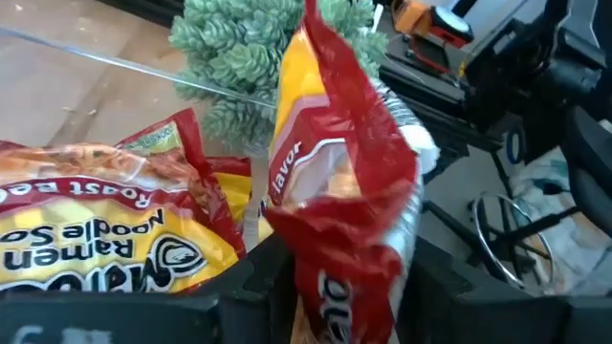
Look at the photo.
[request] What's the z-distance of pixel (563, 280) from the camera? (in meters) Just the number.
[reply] 1.415
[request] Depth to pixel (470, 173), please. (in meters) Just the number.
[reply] 1.908
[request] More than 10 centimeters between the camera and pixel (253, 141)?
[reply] yes
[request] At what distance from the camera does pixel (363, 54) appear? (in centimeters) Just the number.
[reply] 21.5
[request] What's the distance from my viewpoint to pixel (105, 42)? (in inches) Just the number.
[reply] 11.3
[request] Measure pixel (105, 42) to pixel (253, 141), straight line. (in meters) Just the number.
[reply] 0.203
